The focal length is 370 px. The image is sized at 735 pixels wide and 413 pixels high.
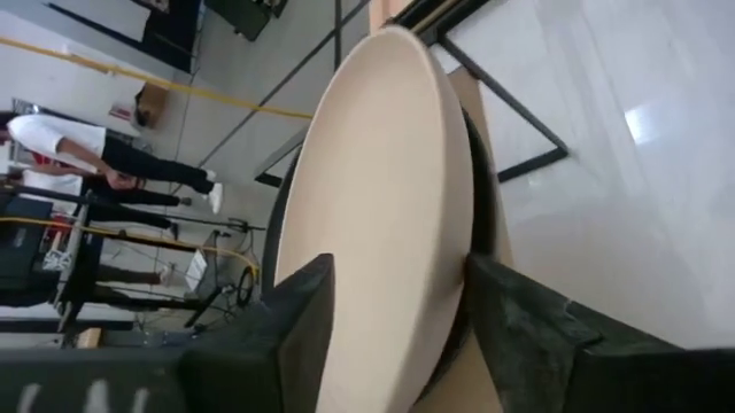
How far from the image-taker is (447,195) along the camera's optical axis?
115 mm

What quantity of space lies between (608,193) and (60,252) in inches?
105.53

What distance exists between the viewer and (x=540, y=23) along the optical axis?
0.346 m

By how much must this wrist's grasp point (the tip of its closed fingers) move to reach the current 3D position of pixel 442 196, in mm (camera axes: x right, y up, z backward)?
(12, 23, -5)

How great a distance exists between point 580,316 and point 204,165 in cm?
416.6

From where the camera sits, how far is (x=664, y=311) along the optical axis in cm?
23.1

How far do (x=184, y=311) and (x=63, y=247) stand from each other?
951mm

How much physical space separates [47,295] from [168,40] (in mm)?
3820

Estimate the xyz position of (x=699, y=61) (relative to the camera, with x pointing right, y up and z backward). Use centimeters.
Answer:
(22.1, 10.0, -24.7)

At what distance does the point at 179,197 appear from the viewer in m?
3.849

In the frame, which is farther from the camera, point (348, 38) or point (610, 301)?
point (348, 38)

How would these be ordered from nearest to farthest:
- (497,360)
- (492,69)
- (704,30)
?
(497,360), (704,30), (492,69)

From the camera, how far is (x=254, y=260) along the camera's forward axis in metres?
2.528

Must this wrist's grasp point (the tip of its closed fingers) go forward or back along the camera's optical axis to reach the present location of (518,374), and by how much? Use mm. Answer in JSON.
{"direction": "back", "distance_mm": 32}

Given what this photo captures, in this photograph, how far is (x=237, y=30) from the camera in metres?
3.579

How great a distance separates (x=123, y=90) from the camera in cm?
540.2

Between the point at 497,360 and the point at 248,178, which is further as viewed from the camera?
the point at 248,178

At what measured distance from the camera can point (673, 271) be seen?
23.2cm

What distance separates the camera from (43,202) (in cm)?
222.4

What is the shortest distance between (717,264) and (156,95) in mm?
6597

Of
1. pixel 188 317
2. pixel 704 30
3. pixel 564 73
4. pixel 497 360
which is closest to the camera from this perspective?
pixel 497 360

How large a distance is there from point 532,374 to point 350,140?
0.619ft

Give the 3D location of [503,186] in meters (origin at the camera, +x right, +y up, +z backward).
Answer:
(0.120, 0.021, -0.336)

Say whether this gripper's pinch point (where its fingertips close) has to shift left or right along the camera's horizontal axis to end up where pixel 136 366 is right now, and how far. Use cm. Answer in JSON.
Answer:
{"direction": "left", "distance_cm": 3.2}

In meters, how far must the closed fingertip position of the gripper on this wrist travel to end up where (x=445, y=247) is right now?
0.015

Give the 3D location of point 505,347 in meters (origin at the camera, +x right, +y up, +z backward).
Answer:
(0.030, -0.031, -0.083)
